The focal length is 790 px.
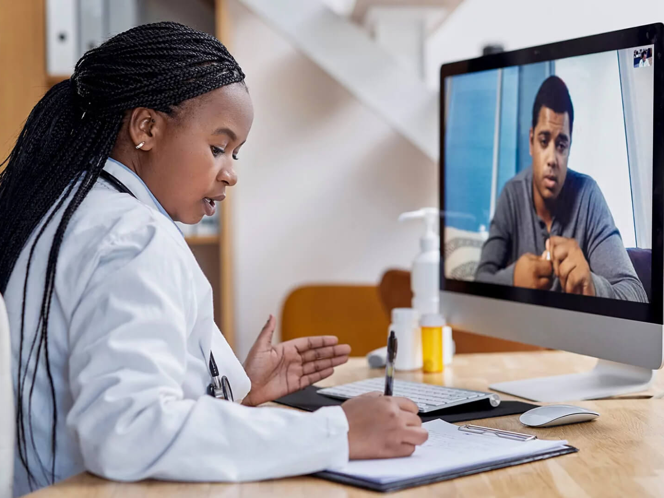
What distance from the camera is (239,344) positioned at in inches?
107

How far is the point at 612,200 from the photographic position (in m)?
1.17

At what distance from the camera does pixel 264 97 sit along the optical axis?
2.66 m

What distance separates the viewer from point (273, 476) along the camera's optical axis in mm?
805

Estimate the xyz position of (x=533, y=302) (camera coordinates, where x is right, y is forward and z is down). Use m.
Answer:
(0.34, 1.34, 0.09)

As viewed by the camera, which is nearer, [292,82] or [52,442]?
[52,442]

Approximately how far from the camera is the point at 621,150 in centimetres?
115

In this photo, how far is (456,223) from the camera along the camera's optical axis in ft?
5.01

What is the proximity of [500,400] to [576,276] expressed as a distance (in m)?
0.23

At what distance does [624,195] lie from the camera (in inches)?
45.5

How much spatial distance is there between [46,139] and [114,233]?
0.22 meters

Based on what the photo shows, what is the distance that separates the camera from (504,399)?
1.25 m

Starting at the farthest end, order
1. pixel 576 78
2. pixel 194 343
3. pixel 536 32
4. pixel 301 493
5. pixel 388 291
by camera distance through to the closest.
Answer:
pixel 536 32 → pixel 388 291 → pixel 576 78 → pixel 194 343 → pixel 301 493

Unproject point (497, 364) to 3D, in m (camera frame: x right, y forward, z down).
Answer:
(0.33, 1.58, 0.23)

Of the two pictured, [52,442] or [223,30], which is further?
[223,30]

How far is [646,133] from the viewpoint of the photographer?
3.68ft

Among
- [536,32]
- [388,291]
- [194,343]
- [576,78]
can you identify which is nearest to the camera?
[194,343]

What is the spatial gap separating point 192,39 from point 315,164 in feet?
5.51

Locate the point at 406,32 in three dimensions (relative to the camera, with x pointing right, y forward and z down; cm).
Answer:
(24, 253, -69)

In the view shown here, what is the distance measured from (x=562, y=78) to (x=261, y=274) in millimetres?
1617

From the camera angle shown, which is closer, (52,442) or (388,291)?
(52,442)

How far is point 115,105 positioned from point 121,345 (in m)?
0.34

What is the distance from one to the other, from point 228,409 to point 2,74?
208 cm
